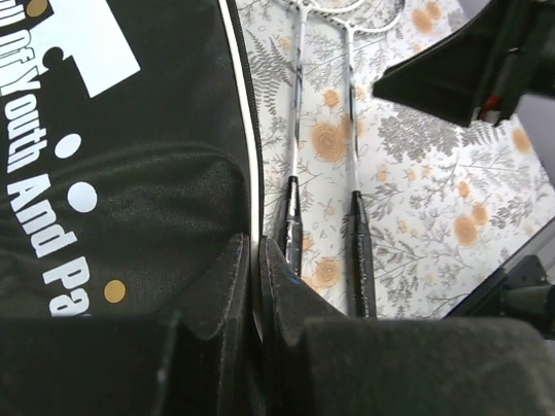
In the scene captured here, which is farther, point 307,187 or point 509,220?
point 509,220

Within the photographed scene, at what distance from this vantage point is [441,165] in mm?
526

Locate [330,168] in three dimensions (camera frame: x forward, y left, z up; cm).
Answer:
(43.8, -5.6, 4.3)

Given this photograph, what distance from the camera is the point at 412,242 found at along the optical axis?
0.471m

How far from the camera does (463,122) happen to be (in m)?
0.297

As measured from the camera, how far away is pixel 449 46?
282mm

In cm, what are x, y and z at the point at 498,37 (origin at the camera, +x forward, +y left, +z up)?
(25.9, -14.1, 10.9)

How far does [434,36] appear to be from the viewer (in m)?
0.584

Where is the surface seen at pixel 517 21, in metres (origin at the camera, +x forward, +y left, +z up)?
(0.250, -0.148, 0.115)

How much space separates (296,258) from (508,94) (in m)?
0.205

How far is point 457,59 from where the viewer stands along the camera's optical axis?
0.283m

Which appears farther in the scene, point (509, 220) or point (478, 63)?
point (509, 220)

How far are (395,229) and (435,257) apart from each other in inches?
2.56

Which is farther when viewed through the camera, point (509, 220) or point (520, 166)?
point (520, 166)

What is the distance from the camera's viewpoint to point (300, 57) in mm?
449

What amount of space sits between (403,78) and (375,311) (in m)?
0.213

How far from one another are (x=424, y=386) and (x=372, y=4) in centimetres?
58.9

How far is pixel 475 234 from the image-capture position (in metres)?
0.527

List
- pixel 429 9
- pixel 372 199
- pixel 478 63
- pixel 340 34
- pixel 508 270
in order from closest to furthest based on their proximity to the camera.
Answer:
pixel 478 63
pixel 372 199
pixel 340 34
pixel 508 270
pixel 429 9

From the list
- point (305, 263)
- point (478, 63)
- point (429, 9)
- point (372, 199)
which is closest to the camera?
point (478, 63)

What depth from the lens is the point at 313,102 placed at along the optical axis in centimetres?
44.7

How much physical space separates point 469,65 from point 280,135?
0.189 m
